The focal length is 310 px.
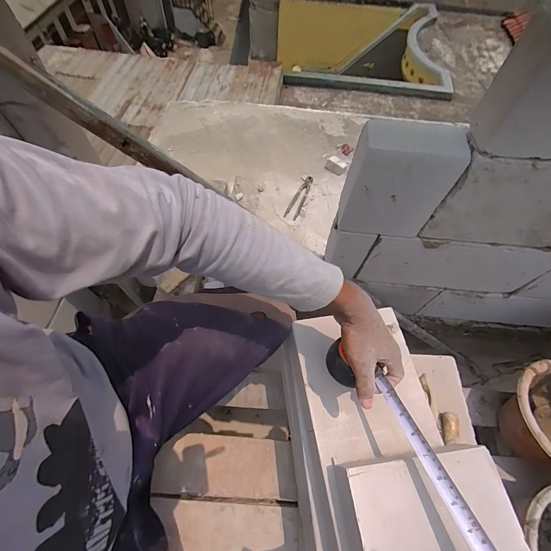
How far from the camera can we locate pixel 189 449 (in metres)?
0.707

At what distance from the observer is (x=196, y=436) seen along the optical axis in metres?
0.724

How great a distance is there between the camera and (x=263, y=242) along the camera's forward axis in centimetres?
33.5

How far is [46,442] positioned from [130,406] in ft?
0.899

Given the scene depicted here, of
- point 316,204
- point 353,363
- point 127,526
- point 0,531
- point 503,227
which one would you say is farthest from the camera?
point 316,204

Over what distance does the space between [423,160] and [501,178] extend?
0.130 meters

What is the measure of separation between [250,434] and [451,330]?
2.454ft

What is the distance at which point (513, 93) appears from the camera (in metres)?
0.397

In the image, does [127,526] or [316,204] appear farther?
[316,204]

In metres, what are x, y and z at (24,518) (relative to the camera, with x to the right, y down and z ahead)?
(-0.160, 0.155, 0.190)

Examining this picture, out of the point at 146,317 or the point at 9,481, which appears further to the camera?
the point at 146,317

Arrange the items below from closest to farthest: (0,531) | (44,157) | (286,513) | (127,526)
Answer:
(0,531) < (44,157) < (127,526) < (286,513)

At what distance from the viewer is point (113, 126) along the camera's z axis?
0.405m

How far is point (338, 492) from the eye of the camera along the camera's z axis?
1.452 ft

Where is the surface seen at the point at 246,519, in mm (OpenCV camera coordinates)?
(-62, 522, 647)

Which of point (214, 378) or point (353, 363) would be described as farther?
point (214, 378)

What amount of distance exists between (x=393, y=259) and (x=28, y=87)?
0.681 m

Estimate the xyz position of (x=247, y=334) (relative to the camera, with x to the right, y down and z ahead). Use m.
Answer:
(-0.049, 0.100, 0.518)

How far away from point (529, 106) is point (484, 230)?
241 mm

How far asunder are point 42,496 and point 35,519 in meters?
0.013

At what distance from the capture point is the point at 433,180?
0.499 meters

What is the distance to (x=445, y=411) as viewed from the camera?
0.700m

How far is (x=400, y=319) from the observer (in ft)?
3.108
